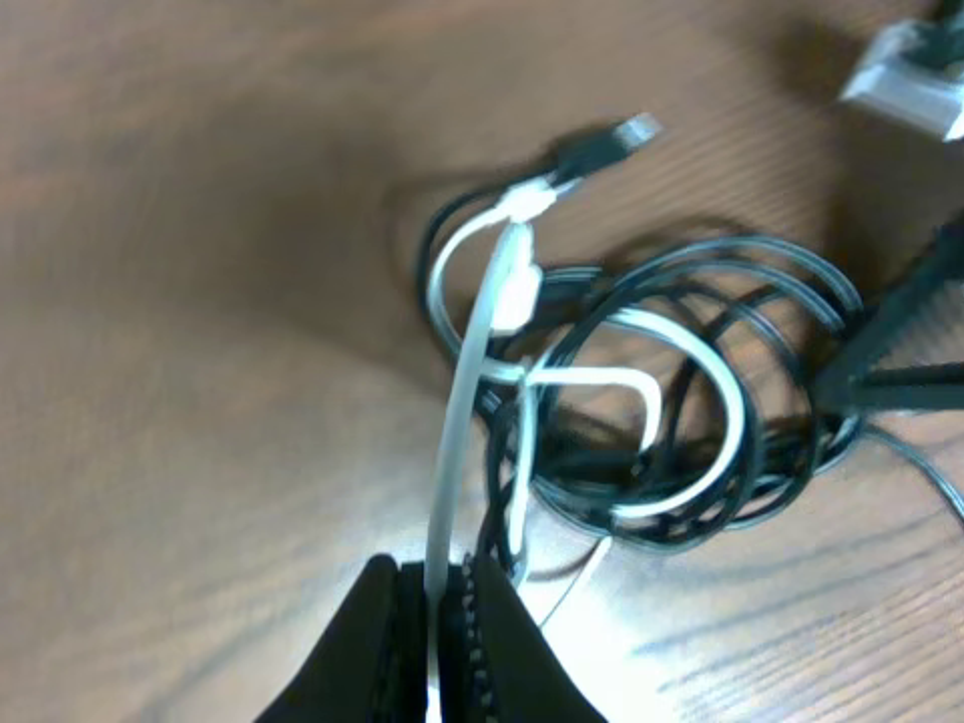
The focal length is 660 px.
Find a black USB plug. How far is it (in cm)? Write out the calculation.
Position in the image: (597, 149)
Endpoints: (554, 168), (653, 123)
Apparent size = √((653 − 554)² + (168 − 123)²) = 109 px
Real size ≈ 4.5 cm
Distance from the camera = focal length × real size ÷ apparent size = 660 × 4.5 ÷ 109 = 27.2 cm
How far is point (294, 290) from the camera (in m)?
0.248
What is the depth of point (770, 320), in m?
0.256
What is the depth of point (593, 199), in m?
0.256
